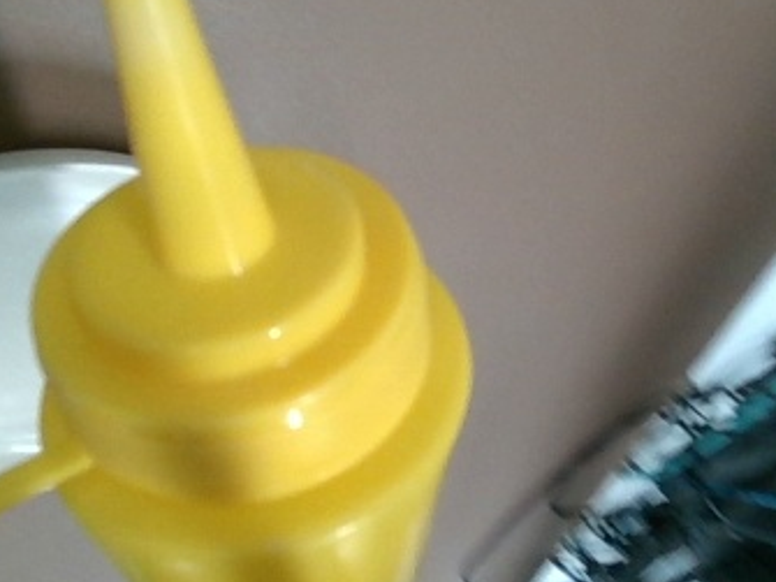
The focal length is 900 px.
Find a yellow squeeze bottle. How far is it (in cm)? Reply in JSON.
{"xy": [253, 342], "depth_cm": 7.1}
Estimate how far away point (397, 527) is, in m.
0.087
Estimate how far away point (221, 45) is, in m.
0.290
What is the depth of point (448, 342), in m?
0.089
